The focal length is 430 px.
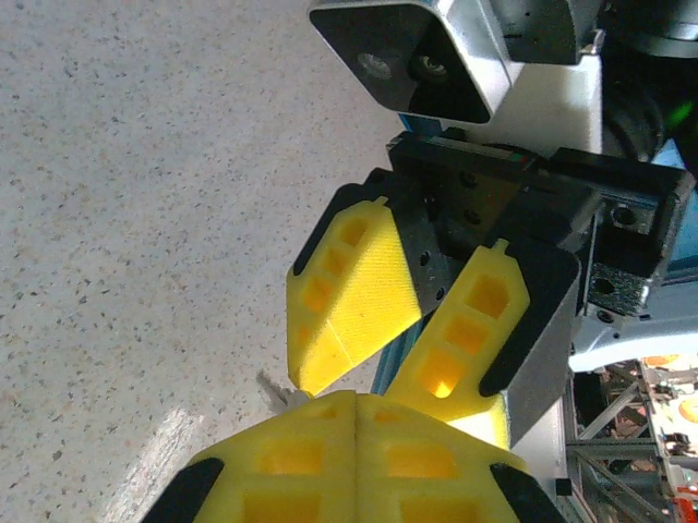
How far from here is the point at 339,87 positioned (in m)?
0.483

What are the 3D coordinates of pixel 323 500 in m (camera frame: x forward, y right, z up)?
(0.055, -0.003, -0.031)

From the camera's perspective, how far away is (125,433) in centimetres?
21.1

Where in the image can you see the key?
[277,392]

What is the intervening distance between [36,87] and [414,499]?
0.871ft

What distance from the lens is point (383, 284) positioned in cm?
14.4

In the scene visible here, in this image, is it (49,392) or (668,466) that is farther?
(668,466)

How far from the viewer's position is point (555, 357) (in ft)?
0.365

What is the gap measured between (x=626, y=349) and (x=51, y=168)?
0.429 metres

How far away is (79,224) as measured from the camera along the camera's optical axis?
21.8 cm

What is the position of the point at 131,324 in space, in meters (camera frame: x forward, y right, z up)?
(0.227, -0.117, -0.034)

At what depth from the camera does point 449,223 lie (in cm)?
15.2

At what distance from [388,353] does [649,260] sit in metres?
0.320

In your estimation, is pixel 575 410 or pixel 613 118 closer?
pixel 613 118

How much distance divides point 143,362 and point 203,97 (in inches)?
7.63

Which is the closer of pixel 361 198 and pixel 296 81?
pixel 361 198

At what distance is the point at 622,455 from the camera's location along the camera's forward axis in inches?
117.67

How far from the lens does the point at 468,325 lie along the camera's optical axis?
108 mm
